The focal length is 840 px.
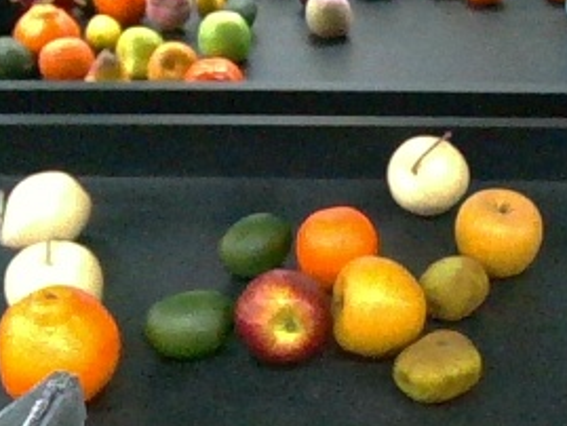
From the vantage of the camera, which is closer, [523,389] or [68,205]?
[523,389]

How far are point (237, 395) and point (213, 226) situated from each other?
0.267 m

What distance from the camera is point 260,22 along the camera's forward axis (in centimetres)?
152.5

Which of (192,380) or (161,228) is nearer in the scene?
(192,380)

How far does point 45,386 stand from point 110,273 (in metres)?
0.774

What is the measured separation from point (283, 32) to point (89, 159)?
0.564 m

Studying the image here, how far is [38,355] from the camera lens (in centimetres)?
64.4

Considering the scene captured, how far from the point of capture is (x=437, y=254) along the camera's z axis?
858mm

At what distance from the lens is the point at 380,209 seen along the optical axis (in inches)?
36.83

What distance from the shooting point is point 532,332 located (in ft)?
2.418

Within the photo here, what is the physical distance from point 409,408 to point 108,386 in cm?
24.9

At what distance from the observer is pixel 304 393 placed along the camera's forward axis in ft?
2.258

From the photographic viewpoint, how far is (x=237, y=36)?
4.361ft

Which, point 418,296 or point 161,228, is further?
point 161,228

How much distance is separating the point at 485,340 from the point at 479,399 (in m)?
0.074

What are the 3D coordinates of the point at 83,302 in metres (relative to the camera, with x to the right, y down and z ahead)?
(-0.156, 0.070, 0.674)

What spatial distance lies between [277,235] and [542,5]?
3.196ft

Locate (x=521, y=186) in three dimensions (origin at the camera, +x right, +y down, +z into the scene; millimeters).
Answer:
(276, -31, 953)

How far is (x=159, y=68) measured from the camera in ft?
4.011

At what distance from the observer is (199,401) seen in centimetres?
68.8

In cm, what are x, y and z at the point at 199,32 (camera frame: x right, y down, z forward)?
(-13.3, -28.9, 136.3)
